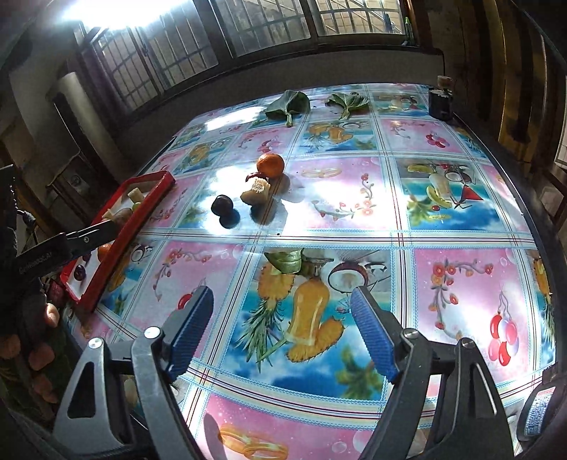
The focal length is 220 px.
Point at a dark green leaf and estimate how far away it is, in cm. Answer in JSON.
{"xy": [292, 101], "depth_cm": 44.2}
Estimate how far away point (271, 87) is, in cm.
113.3
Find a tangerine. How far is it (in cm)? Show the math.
Position in the image: (270, 163)
Endpoints: (256, 165), (284, 165)
Span in the image = 284 - 256 = 28 px
Real span ~ 3.6 cm
Distance from the camera = focal length * real span / span in the image = 220 * 3.6 / 28 = 28.3 cm
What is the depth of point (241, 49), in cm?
108.8
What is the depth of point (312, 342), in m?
0.146
